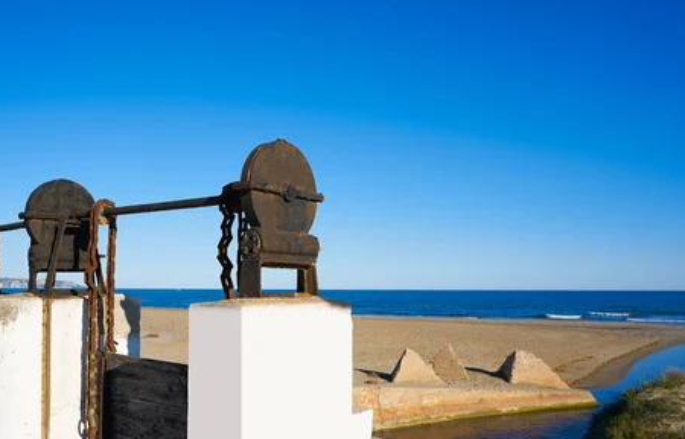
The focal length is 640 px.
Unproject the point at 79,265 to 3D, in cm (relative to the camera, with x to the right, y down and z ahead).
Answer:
(-176, 31, 419)

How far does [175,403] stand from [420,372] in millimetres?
17566

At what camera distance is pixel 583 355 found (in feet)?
114

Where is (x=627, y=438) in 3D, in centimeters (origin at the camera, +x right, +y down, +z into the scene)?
(580, 445, 1331)

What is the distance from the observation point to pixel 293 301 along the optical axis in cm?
267

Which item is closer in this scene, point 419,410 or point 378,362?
point 419,410

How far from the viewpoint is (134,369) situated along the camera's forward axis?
11.3ft

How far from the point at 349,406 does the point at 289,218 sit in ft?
2.95

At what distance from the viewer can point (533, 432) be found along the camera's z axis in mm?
17484

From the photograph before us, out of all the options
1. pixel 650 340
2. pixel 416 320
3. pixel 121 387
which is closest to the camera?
pixel 121 387

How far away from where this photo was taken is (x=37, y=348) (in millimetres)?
3692

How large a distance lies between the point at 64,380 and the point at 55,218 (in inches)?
40.9

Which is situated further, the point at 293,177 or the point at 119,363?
the point at 119,363

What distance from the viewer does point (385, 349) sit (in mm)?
33592

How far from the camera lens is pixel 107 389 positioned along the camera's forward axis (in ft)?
11.9

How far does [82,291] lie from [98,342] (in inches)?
16.9

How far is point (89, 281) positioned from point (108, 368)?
52cm

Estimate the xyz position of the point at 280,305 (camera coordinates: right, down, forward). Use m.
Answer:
(-0.25, 0.34, 2.55)

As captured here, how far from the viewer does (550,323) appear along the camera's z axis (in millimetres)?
59517

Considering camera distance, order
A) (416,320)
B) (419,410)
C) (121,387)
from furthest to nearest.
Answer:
(416,320), (419,410), (121,387)

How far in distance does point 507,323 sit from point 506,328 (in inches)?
247

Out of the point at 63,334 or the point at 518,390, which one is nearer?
the point at 63,334

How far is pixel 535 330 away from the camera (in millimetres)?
50537
